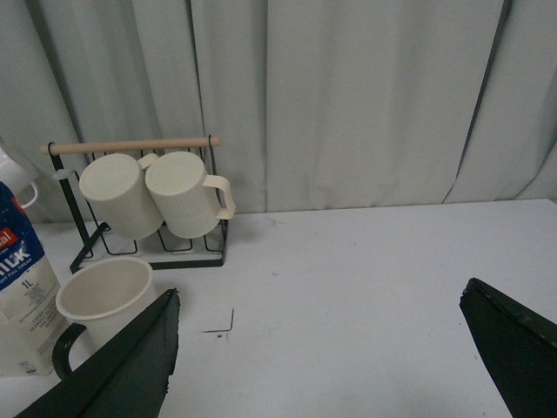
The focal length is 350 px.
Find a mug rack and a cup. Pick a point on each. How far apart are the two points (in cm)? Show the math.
Mug rack: pixel (190, 250), depth ≈ 54.2 cm
Cup: pixel (107, 293), depth ≈ 41.0 cm
Gap in the image plane ≈ 7.5 cm
Depth gap = 54.2 - 41.0 = 13.2 cm
Distance = sqrt(gap in the image plane^2 + depth gap^2) = sqrt(7.5^2 + 13.2^2) = 15.2 cm
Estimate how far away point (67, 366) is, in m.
0.318
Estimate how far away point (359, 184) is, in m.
0.623
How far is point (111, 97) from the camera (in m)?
0.491
